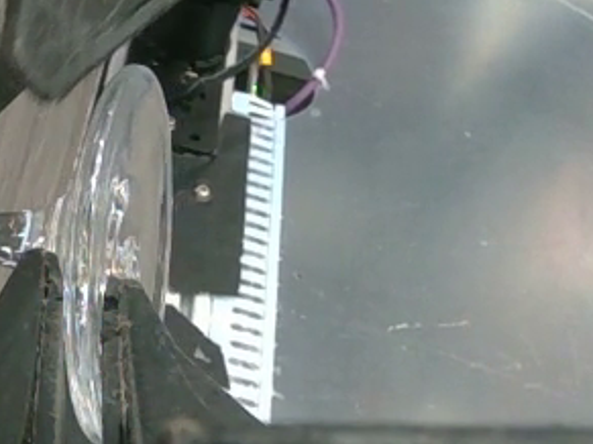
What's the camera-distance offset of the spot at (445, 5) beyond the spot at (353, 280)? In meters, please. 0.222 metres
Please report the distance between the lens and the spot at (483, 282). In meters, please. 0.607 metres
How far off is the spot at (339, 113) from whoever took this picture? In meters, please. 0.656 metres
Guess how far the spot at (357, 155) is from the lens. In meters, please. 0.635 metres
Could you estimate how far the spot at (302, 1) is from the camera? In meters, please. 0.721 metres
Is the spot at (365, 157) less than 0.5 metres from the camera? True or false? false
